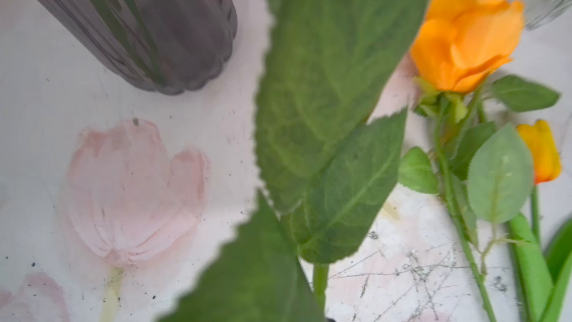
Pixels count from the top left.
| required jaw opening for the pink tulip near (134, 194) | 105 millimeters. |
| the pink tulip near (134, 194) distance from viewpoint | 201 millimeters. |
